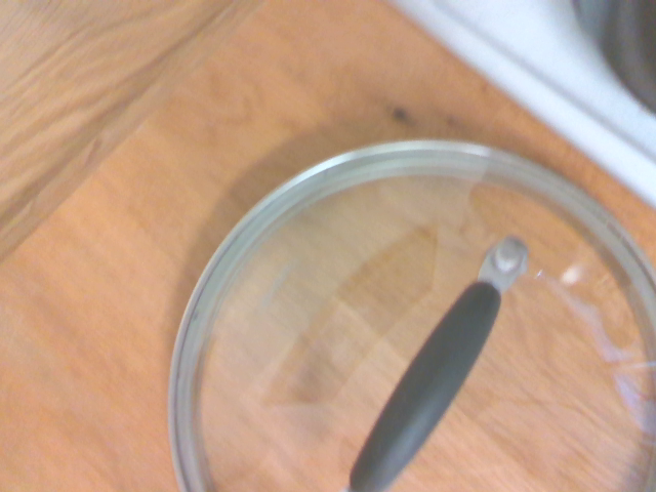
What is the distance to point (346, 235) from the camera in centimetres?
23.4

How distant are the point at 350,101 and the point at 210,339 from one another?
0.348ft

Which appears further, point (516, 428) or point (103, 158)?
point (103, 158)

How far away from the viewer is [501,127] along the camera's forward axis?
9.32 inches

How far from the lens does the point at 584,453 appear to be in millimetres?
210

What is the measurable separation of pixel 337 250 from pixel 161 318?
70 millimetres

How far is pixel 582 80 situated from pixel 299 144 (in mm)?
116

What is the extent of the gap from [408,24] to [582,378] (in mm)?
149

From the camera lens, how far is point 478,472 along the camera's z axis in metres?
0.21

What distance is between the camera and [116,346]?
23.1 cm

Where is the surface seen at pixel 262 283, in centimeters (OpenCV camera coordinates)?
(-2.5, 1.6, 23.2)

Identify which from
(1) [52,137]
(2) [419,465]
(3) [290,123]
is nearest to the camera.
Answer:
(2) [419,465]

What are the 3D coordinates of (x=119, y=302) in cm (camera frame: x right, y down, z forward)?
(-7.9, 2.4, 23.4)

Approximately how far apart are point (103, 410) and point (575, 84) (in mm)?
220

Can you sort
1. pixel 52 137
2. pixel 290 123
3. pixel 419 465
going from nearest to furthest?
pixel 419 465, pixel 290 123, pixel 52 137

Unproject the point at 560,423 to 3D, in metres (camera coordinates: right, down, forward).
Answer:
(0.078, 0.062, 0.213)

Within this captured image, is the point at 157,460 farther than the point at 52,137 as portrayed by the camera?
No

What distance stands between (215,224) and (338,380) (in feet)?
0.25

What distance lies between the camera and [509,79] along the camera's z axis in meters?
0.26

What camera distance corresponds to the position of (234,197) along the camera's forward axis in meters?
0.24

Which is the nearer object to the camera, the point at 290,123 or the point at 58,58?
the point at 290,123

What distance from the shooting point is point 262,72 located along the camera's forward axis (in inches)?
9.89

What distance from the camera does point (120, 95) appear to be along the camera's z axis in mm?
282
